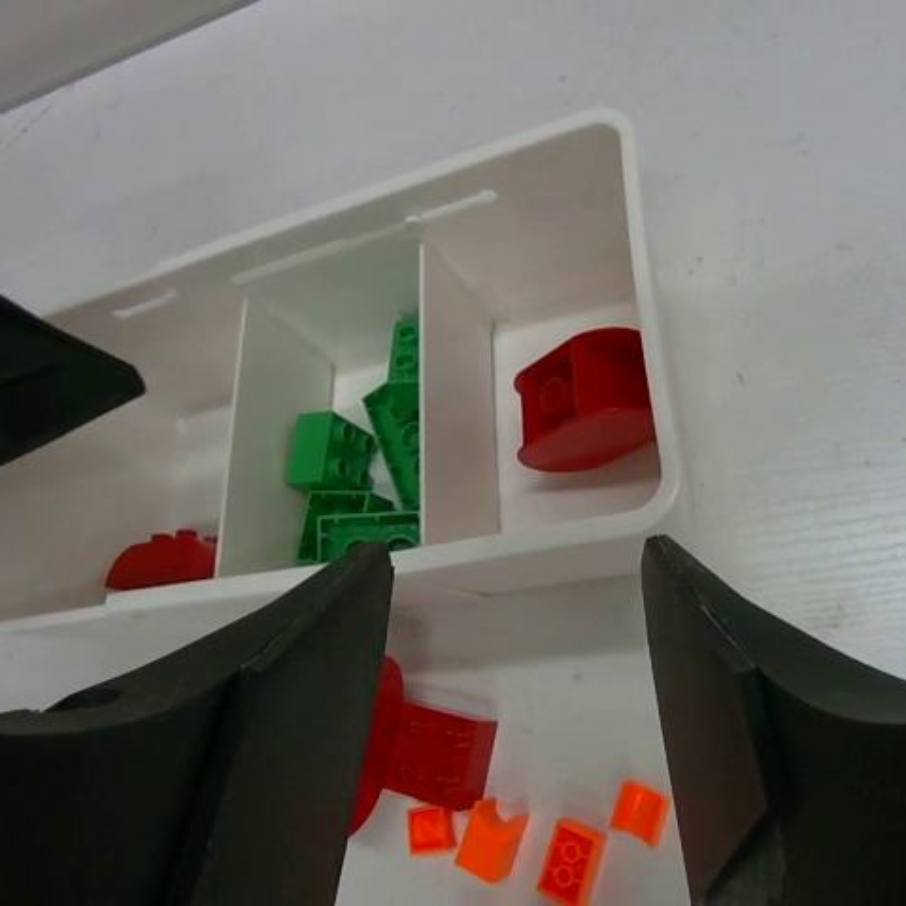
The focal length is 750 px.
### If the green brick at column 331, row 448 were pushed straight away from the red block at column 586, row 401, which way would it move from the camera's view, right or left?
Left

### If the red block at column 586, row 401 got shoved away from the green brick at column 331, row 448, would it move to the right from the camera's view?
Yes

